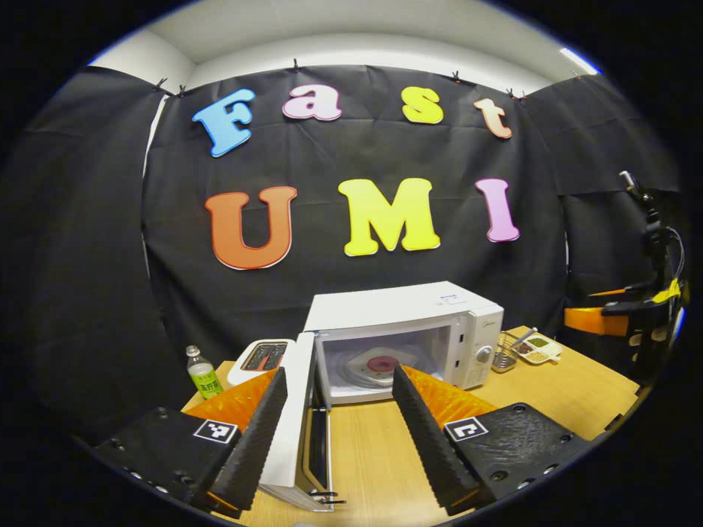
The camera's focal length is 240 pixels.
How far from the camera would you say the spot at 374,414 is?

~40.4 centimeters

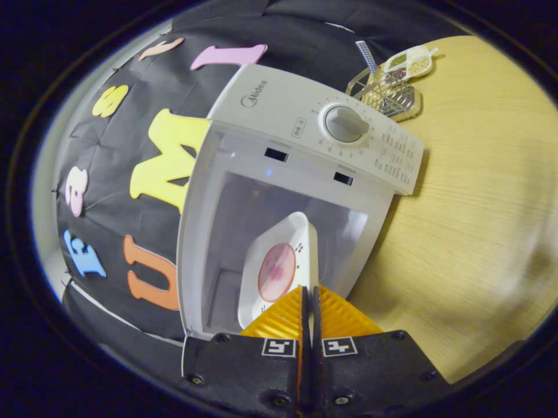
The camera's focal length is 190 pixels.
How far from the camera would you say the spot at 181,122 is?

~52.1 centimeters

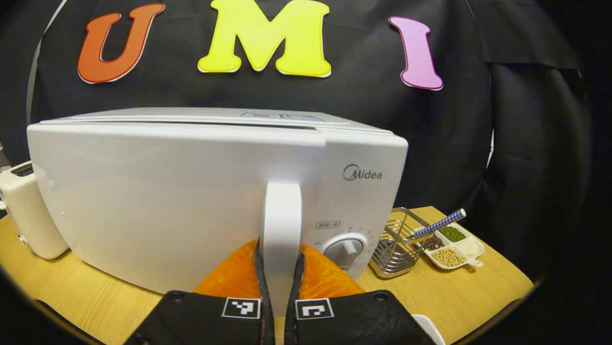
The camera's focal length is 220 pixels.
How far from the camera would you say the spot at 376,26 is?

~47.1 centimeters

